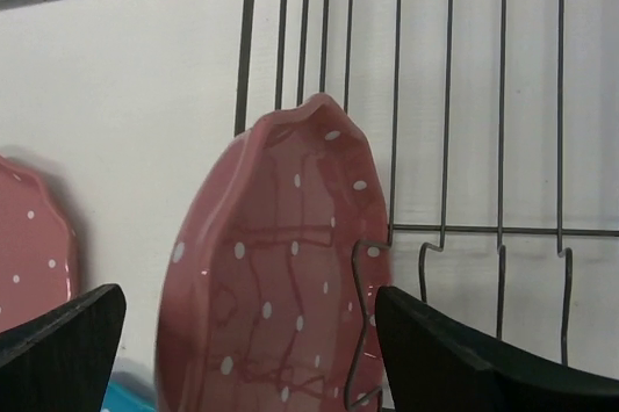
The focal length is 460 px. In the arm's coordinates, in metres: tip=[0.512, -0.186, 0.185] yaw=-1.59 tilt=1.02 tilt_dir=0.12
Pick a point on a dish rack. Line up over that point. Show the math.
Dish rack: at (504, 124)
Spot straight below the gripper: (248, 294)
Gap right in the picture: about 0.121 m
Gap up in the picture: about 0.103 m
Picture right, in the arm's axes = (cos(yaw), sin(yaw)) = (cos(-1.59), sin(-1.59)) = (-0.019, -1.000)
Picture up, in the arm's axes = (-sin(yaw), cos(yaw)) = (1.000, -0.019)
Move = gap right * picture right + gap up * picture up = 0.121 * (-0.019, -1.000) + 0.103 * (1.000, -0.019) = (0.101, -0.123) m
Goal = tip + move = (0.512, -0.186) + (0.101, -0.123) = (0.613, -0.309) m
Length of the move = sqrt(0.101^2 + (-0.123)^2) = 0.159 m
Lined up before moving (within 0.02 m)? 0.159 >= 0.02, so no
